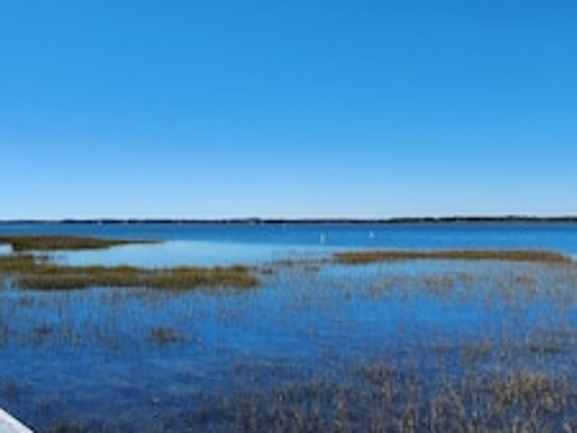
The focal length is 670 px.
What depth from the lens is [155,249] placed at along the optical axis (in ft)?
190

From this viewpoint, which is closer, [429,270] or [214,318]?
[214,318]

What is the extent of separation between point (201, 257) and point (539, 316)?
30218mm

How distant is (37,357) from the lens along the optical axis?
13.5 meters

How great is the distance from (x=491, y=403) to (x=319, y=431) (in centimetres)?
335

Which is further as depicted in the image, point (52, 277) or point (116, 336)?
point (52, 277)

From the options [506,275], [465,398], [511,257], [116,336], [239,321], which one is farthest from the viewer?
[511,257]

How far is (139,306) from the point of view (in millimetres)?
20862

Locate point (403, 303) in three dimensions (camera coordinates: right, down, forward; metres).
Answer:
(3.48, 2.94, 23.33)

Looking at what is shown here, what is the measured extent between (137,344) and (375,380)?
5530 mm

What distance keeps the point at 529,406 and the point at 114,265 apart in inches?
1106

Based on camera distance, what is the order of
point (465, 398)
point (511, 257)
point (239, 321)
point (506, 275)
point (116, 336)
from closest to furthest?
point (465, 398) → point (116, 336) → point (239, 321) → point (506, 275) → point (511, 257)

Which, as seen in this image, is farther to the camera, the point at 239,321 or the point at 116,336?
the point at 239,321

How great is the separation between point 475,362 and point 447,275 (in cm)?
1875

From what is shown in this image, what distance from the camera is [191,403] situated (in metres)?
10.9

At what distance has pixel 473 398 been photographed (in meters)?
12.0

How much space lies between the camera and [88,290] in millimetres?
24195

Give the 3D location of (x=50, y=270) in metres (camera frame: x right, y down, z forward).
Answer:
(-12.07, 2.76, 31.72)

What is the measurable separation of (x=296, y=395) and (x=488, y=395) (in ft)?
10.6

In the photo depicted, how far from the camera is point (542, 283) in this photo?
99.3 ft

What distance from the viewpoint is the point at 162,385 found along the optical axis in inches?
467

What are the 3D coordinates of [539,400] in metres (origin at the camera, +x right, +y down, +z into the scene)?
(3.89, 3.04, 11.97)

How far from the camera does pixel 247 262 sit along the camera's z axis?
41.7 meters
